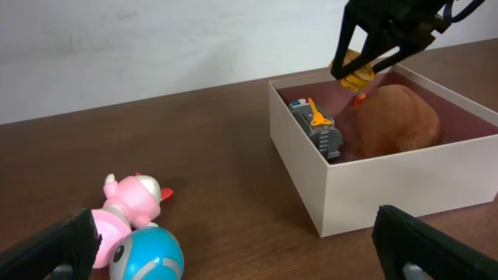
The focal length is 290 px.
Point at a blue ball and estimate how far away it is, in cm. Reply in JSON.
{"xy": [147, 258], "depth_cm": 22.0}
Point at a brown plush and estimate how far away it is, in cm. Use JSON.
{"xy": [397, 123], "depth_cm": 33.2}
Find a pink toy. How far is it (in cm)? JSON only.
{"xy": [135, 195], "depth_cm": 30.4}
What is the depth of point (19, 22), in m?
0.503
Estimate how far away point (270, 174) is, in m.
0.374
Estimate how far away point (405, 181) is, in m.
0.261
